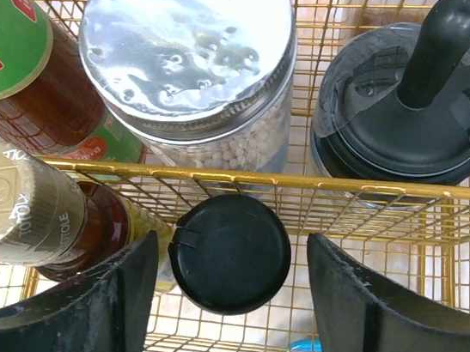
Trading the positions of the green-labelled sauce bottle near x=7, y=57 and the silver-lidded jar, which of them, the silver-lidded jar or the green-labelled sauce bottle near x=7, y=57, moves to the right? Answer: the green-labelled sauce bottle
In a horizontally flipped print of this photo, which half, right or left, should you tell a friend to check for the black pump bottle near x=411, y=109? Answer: left
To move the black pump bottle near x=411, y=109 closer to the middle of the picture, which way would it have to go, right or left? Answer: left
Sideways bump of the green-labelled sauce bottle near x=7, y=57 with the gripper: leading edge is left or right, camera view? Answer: left
